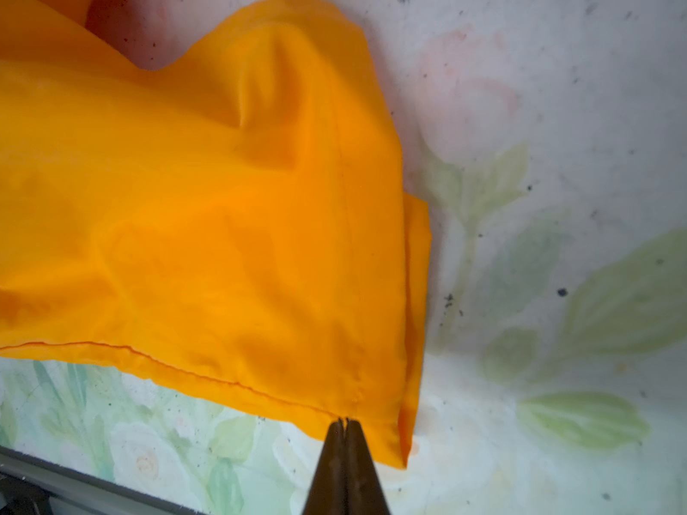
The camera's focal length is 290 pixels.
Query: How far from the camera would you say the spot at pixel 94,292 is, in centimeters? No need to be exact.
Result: 17cm
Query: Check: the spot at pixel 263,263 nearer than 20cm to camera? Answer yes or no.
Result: Yes
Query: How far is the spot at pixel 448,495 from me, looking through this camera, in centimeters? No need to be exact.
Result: 13cm
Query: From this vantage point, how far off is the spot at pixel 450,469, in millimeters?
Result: 125mm
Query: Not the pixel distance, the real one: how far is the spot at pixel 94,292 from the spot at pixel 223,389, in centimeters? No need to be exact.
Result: 10cm
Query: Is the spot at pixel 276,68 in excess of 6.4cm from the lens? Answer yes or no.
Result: Yes
